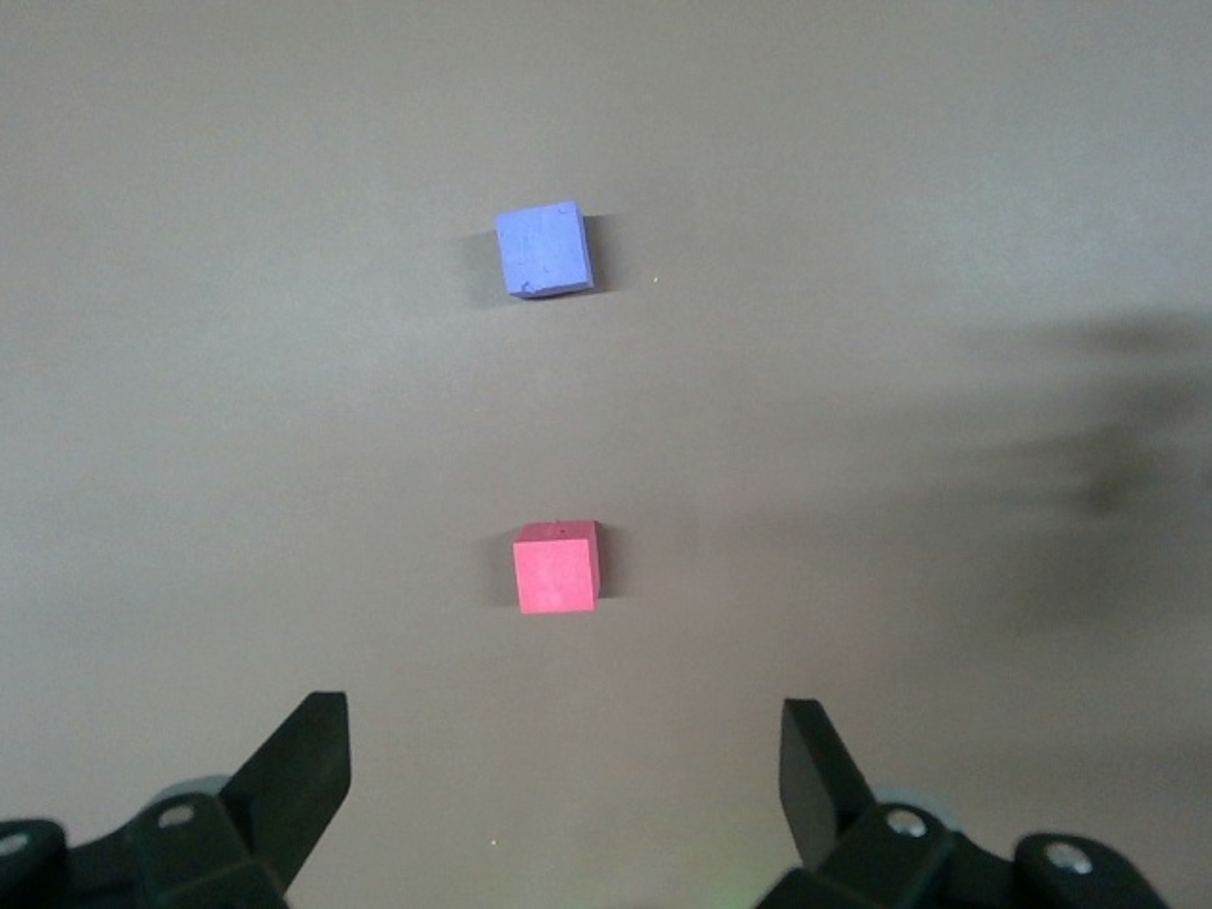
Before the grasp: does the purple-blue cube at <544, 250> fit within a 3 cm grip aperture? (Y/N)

N

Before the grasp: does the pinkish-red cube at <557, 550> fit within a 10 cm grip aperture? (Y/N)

Y

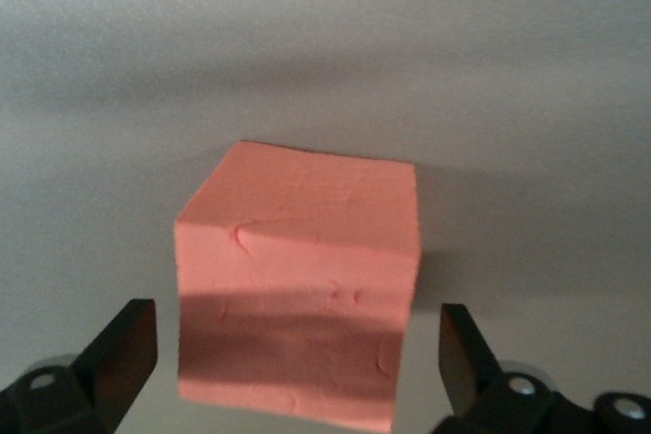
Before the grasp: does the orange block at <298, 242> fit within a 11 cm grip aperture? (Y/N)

Y

